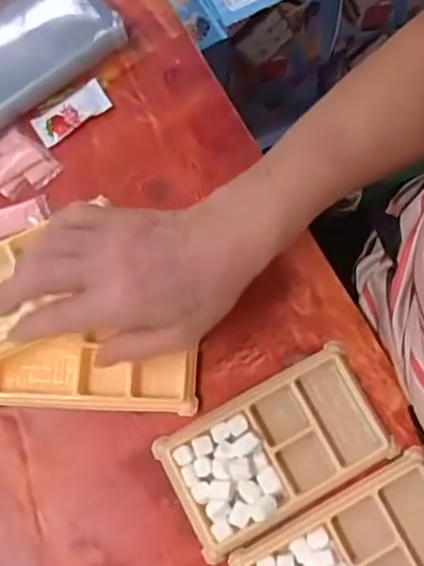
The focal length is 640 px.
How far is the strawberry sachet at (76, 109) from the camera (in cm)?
46.8
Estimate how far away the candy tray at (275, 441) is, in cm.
40.5
